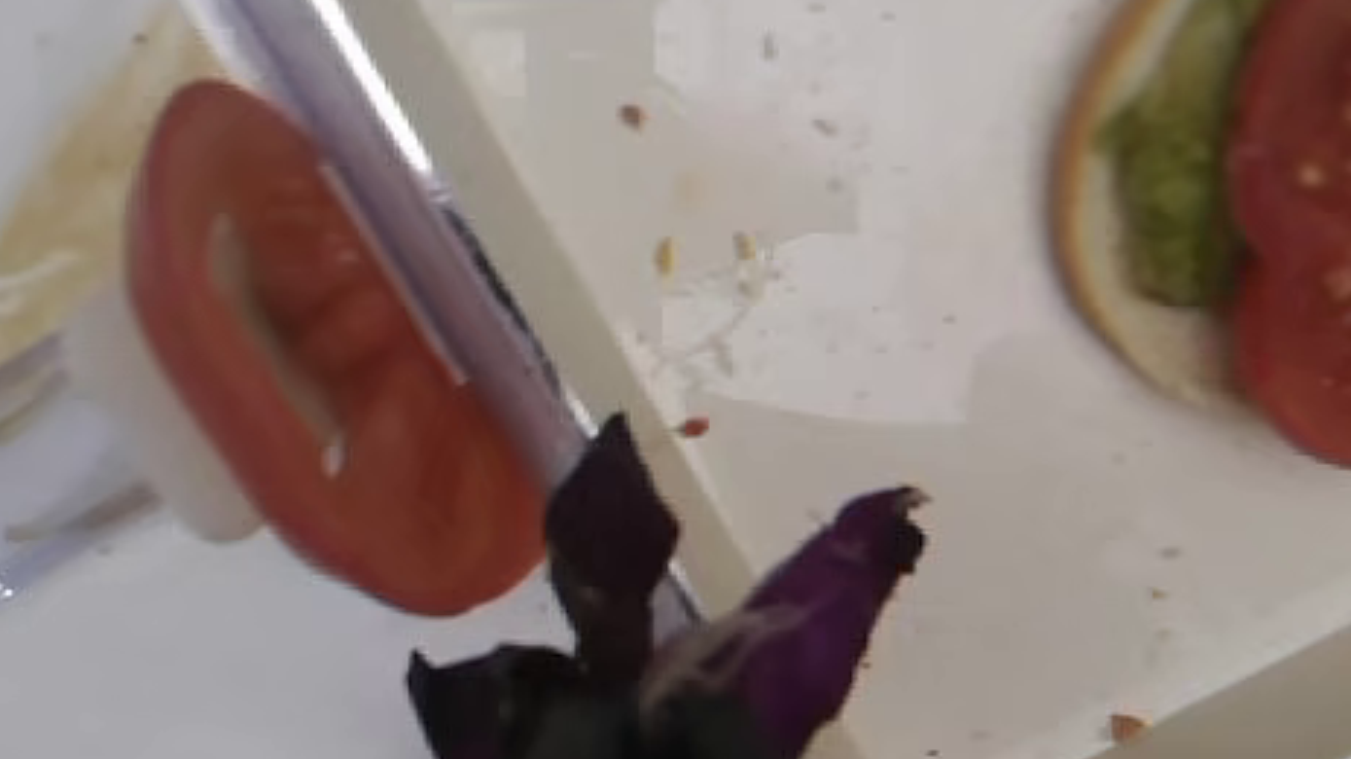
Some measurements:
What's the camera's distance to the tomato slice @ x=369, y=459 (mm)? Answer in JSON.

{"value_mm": 215}

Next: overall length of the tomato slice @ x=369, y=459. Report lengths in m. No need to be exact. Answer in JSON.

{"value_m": 0.08}

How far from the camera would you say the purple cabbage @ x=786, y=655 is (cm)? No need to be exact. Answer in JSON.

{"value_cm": 13}

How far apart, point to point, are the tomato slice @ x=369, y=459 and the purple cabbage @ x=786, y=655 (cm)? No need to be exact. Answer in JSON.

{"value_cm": 11}

